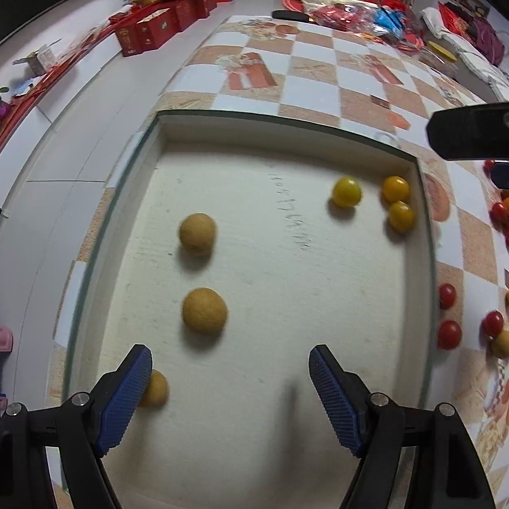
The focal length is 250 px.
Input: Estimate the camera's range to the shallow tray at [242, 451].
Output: 13.0 cm
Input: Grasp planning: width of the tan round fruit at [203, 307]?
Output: 2.5 cm
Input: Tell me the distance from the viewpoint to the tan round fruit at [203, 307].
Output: 13.0 cm
